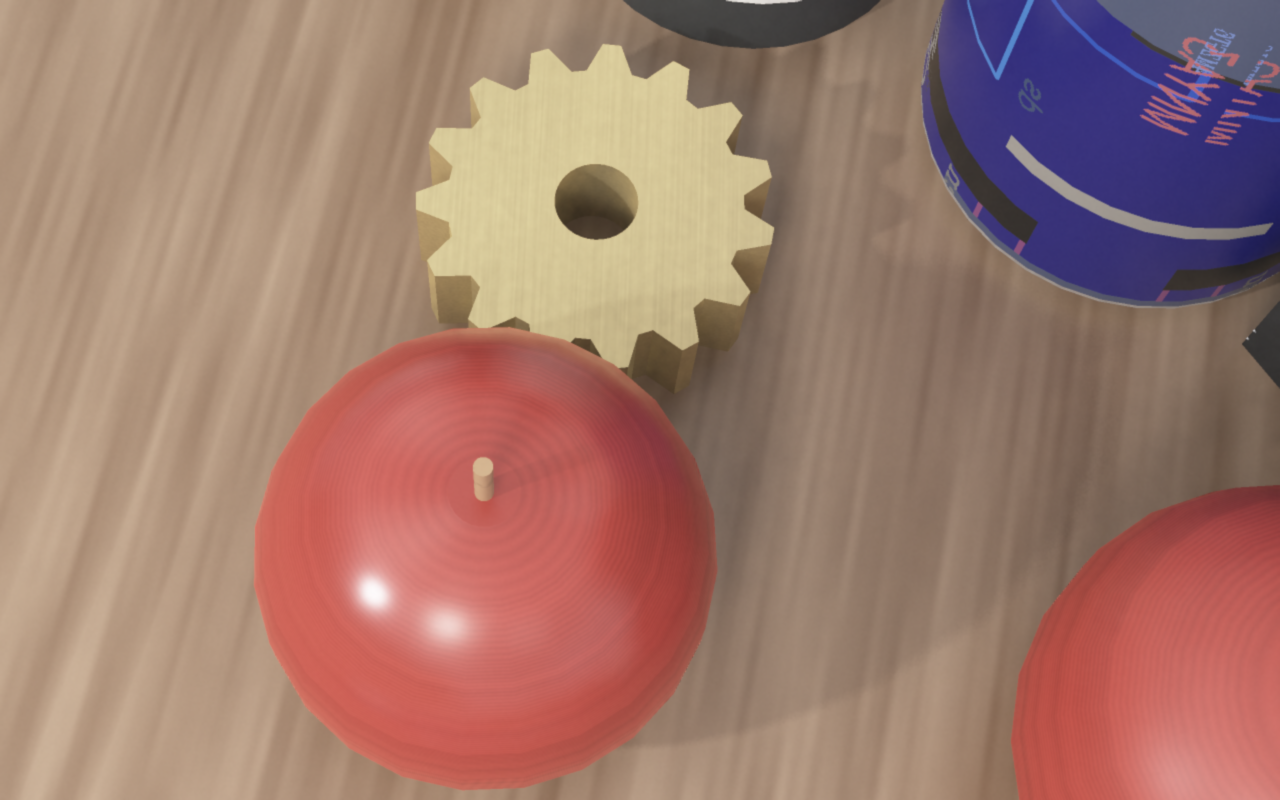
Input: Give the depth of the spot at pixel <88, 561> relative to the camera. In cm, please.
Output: 32.2 centimeters
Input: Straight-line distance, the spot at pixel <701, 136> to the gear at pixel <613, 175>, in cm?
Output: 1.5 centimeters
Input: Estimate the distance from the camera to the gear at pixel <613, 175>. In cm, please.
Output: 33.2 centimeters
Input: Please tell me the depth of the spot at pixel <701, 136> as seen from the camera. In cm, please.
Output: 33.2 centimeters
